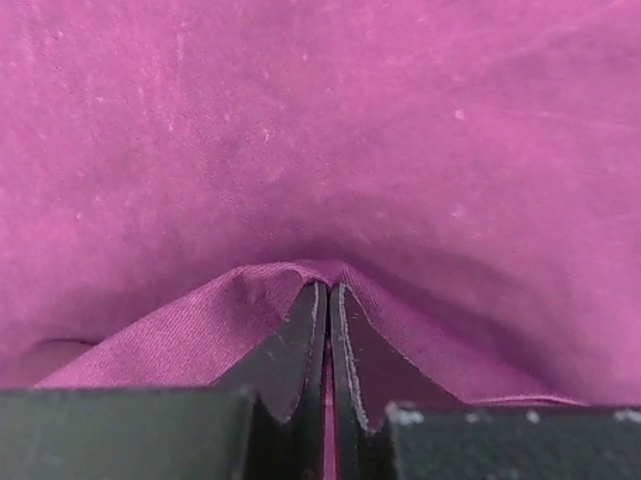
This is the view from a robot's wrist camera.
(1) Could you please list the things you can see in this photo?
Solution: I can see pinkish-purple fabric and the two dark jaws of a gripper.
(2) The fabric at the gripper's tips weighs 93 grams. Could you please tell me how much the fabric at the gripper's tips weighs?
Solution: The fabric at the gripper's tips weighs 93 grams.
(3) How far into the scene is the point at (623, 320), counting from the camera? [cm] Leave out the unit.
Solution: 17
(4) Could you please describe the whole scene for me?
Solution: A gripper with dark jaws reaches in from the bottom of the view, and its tips meet at a raised fold of pinkish-purple fabric. Similarly coloured material with a few small pale specks fills the rest of the background.
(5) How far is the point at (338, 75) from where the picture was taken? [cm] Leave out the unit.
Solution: 15
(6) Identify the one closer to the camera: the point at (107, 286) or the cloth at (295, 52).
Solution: cloth at (295, 52)
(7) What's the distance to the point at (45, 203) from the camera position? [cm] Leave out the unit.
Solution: 17
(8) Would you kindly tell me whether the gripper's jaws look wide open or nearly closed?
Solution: The gripper's jaws look nearly closed, with their tips close together.
